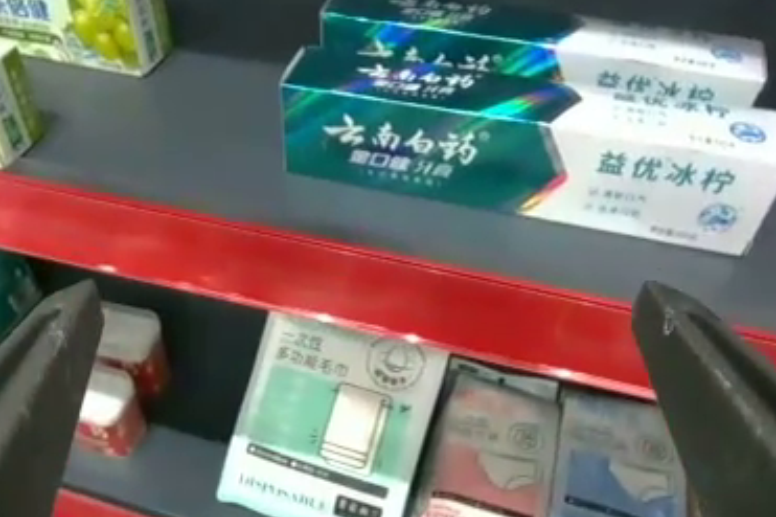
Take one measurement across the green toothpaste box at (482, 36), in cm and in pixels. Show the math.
Actual size ≈ 21.4 cm
Edge pixels: (322, 14), (765, 77)
Size in pixels = √((765 - 322)² + (77 - 14)²) = 447 px
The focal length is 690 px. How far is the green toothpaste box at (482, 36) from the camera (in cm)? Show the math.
Distance from the camera = focal length × actual size / size in pixels = 690 × 21.4 / 447 = 33.0 cm
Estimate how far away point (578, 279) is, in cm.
29.3
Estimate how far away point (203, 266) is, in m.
0.339
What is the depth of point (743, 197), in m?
0.279
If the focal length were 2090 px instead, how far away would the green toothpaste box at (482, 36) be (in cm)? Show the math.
Distance from the camera = focal length × actual size / size in pixels = 2090 × 21.4 / 447 = 100.1 cm
